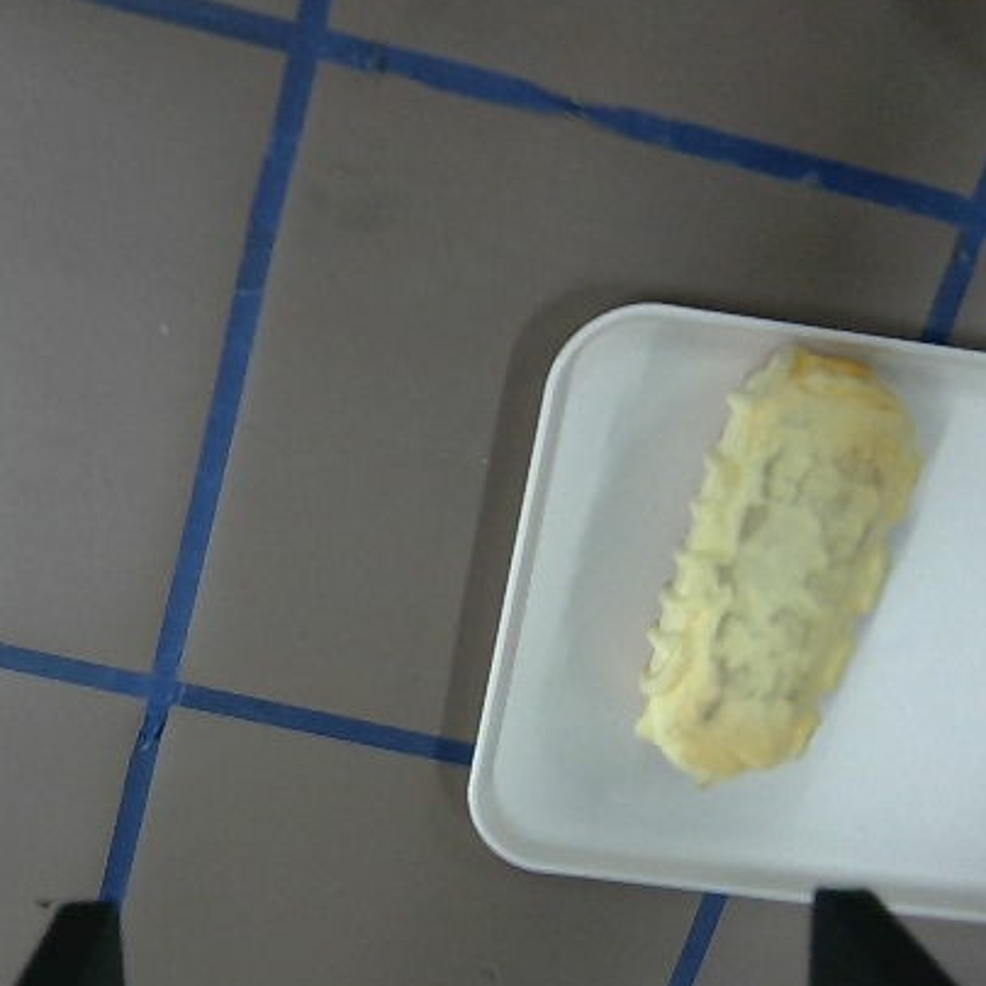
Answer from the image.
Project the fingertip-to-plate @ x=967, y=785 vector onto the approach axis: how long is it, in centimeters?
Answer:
roughly 27.9 centimeters
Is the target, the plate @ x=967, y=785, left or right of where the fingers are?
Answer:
right
